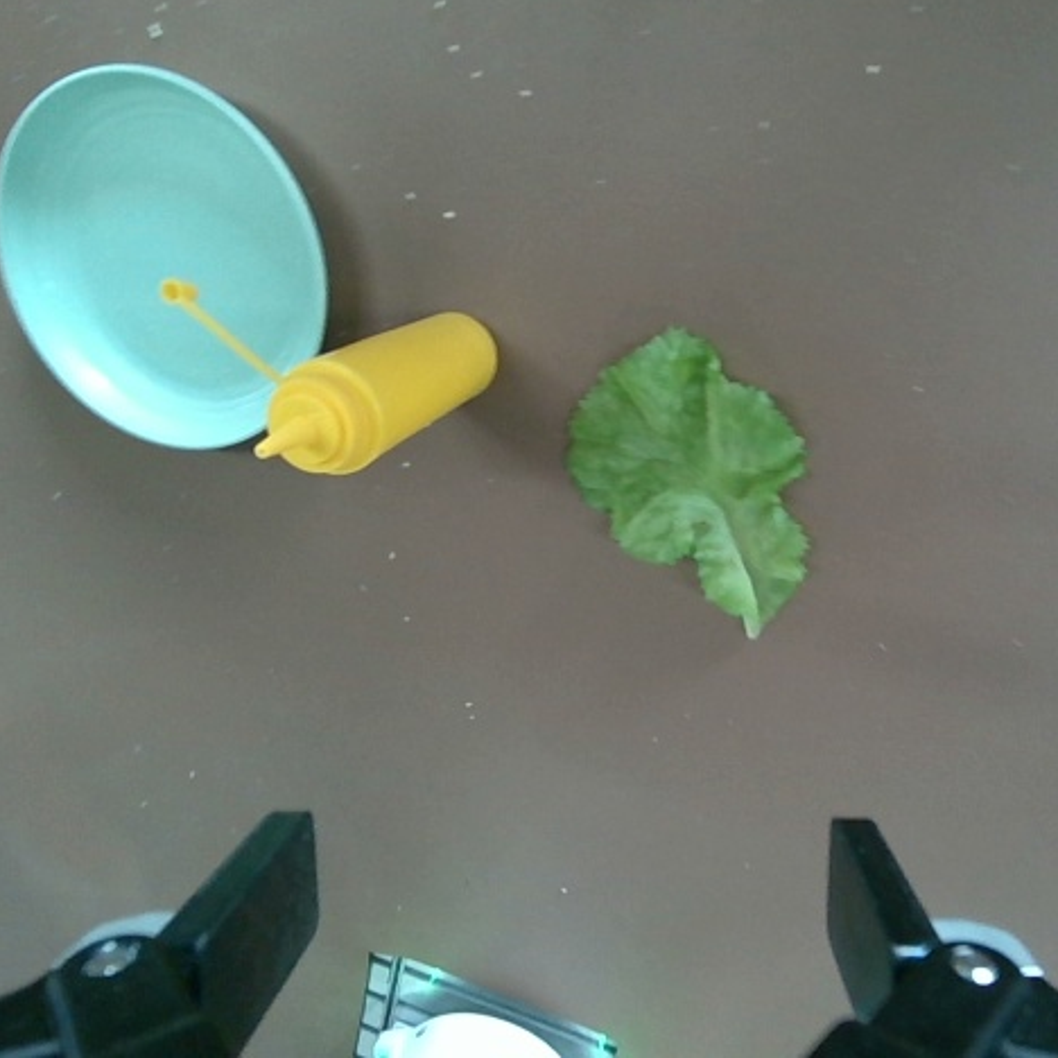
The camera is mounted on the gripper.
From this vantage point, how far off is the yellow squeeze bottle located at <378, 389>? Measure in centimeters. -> 35.1
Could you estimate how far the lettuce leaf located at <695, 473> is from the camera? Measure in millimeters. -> 463
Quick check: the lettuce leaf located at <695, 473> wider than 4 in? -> yes
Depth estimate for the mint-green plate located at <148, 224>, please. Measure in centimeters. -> 48.4
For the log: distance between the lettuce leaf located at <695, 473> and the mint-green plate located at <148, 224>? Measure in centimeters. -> 33.5
